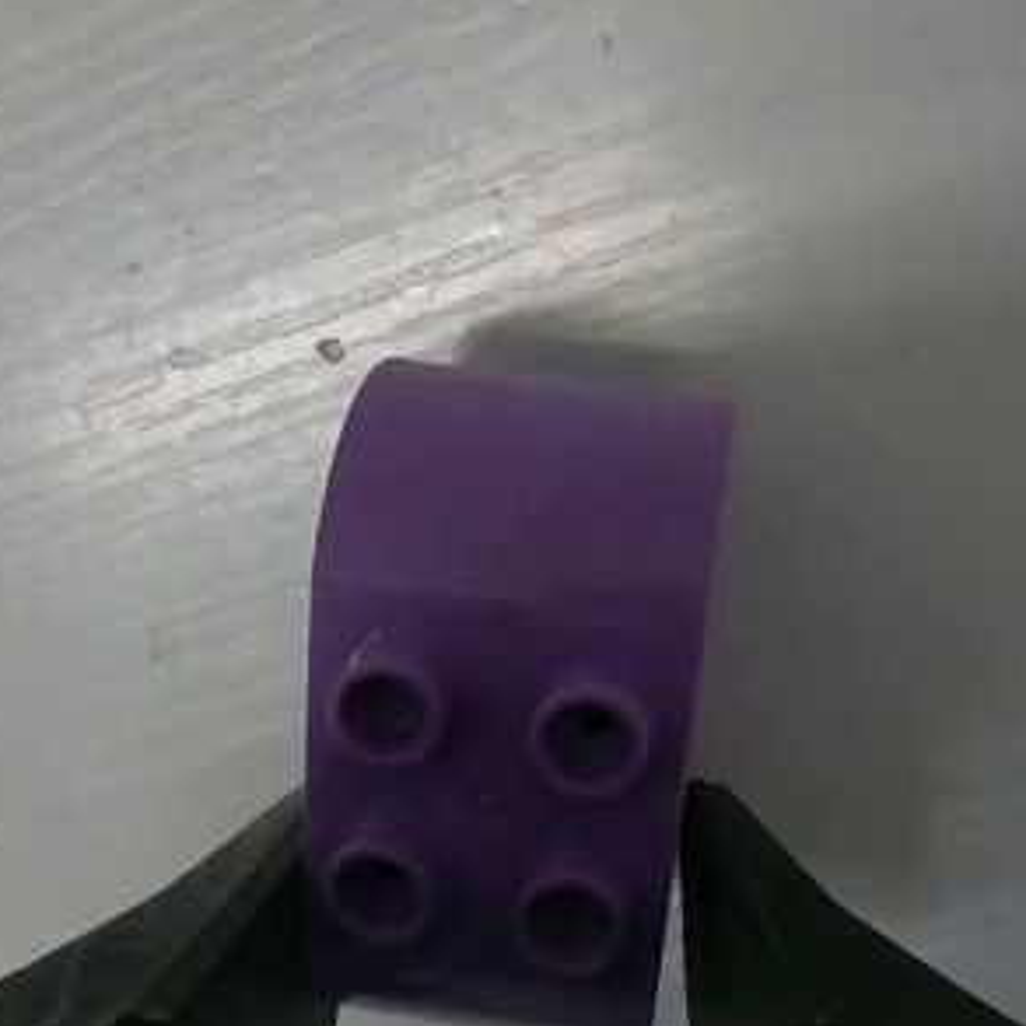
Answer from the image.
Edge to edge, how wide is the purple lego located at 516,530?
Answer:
0.031 metres
